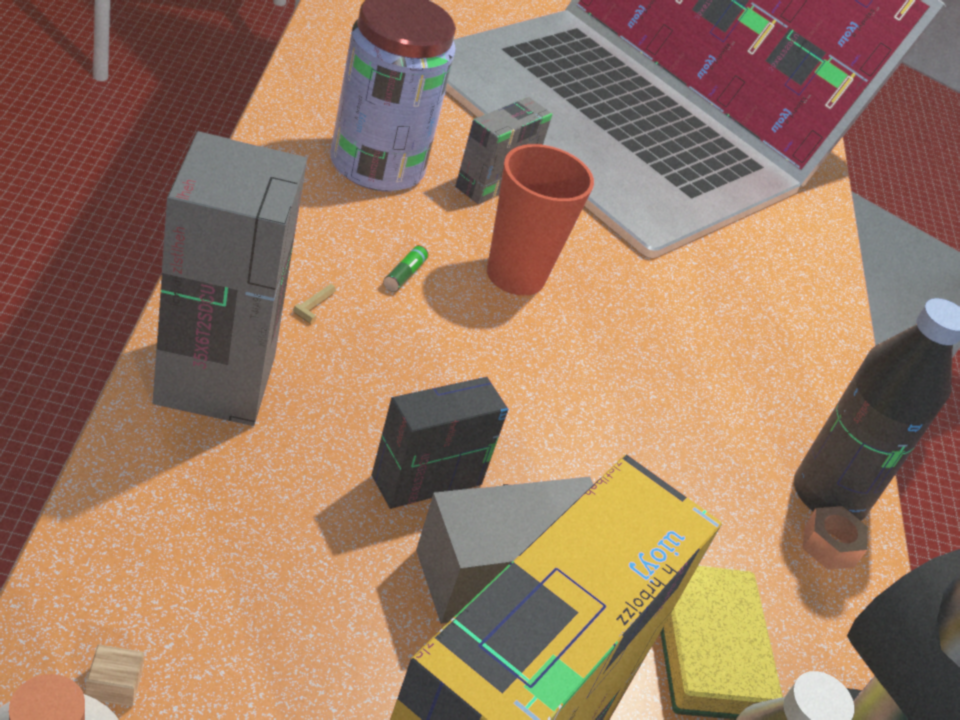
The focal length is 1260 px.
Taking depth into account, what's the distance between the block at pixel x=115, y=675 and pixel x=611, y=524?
11 inches
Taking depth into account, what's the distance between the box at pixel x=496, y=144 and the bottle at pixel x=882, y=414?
15 inches
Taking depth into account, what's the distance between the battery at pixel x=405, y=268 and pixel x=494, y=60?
14 inches
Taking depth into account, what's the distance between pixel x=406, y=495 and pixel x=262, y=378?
5 inches
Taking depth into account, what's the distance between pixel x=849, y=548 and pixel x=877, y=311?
39 inches
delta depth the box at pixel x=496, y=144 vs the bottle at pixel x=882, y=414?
8 inches
